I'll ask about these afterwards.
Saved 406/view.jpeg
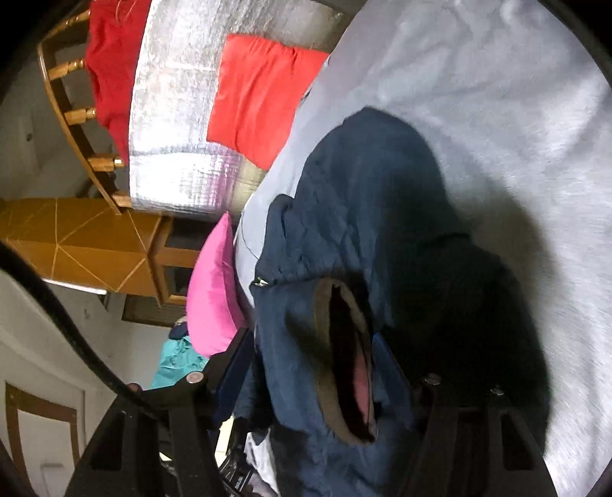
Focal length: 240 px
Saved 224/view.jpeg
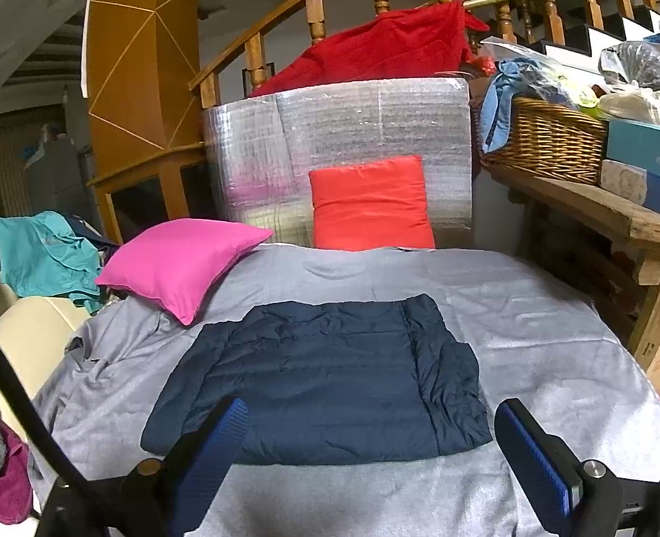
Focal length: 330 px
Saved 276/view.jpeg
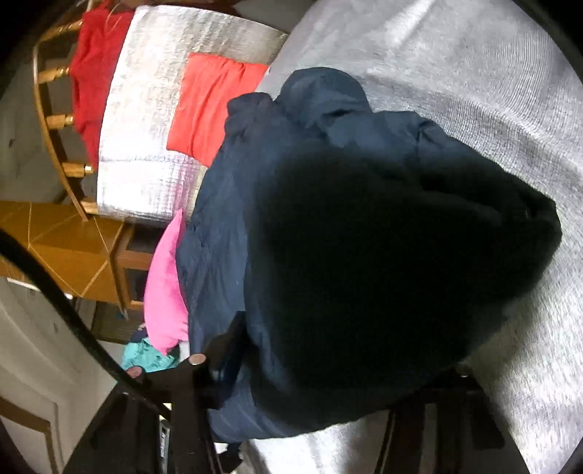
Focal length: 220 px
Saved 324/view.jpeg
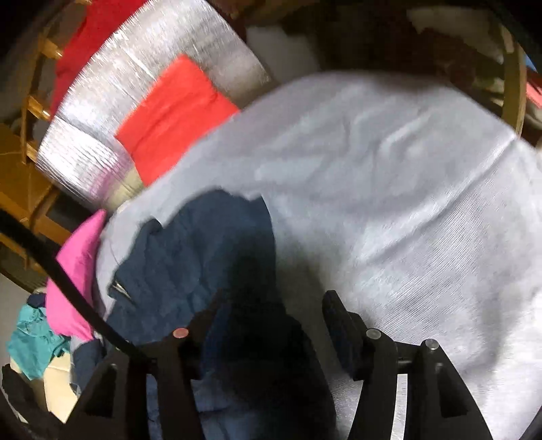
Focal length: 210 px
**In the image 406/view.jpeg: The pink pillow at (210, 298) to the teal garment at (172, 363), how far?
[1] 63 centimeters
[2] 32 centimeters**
[1] 63 centimeters

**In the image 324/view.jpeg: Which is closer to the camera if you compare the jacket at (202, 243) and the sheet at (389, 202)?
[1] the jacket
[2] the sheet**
[2] the sheet

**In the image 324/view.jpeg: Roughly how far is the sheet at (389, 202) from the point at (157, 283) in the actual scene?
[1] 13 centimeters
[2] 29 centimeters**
[2] 29 centimeters

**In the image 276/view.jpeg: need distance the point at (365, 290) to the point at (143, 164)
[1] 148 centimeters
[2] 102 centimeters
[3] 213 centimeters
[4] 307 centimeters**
[2] 102 centimeters

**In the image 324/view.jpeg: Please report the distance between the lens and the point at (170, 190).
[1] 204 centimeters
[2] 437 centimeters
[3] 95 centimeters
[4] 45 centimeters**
[4] 45 centimeters

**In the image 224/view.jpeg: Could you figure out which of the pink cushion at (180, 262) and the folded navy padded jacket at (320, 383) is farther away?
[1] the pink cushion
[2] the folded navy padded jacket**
[1] the pink cushion

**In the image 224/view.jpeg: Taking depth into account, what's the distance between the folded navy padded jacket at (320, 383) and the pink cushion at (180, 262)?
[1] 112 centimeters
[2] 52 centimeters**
[2] 52 centimeters

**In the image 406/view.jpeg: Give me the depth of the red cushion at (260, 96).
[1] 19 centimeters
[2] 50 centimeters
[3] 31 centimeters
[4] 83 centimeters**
[2] 50 centimeters

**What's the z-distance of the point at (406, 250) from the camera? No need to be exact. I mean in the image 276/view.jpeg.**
6 centimeters

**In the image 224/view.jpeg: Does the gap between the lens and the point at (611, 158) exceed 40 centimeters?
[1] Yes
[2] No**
[1] Yes

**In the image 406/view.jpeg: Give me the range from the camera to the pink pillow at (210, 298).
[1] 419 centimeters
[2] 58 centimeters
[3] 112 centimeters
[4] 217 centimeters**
[2] 58 centimeters

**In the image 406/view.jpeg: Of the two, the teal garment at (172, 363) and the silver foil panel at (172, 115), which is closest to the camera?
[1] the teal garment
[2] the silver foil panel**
[2] the silver foil panel

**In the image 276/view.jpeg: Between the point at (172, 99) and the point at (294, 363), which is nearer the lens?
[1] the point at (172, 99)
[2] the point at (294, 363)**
[2] the point at (294, 363)

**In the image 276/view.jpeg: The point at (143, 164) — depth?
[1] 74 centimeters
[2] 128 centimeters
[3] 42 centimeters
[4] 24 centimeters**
[1] 74 centimeters

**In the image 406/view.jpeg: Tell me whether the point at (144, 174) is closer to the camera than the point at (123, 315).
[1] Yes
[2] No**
[1] Yes

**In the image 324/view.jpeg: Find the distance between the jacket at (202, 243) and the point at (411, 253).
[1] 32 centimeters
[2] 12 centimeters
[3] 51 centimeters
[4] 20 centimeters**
[4] 20 centimeters

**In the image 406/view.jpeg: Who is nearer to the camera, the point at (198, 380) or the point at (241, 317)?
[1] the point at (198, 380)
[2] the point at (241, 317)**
[1] the point at (198, 380)

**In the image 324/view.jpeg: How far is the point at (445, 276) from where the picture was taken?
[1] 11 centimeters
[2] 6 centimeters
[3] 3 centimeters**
[1] 11 centimeters

